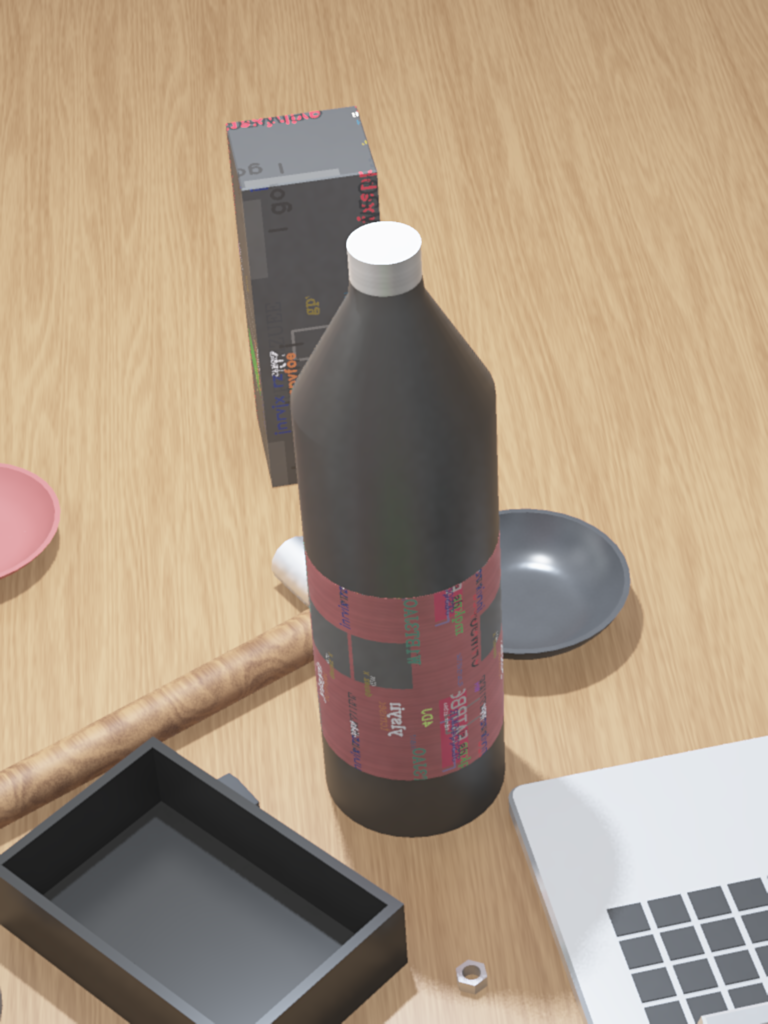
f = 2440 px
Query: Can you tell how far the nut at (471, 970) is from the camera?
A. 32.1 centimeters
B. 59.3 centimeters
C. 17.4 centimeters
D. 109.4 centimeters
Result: D.
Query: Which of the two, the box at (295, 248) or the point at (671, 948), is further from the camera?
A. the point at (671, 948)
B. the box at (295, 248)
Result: B.
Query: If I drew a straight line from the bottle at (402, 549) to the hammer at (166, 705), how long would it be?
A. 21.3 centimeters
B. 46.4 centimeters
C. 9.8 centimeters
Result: A.
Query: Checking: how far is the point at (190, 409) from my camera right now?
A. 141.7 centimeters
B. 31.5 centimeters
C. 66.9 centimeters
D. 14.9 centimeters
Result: A.
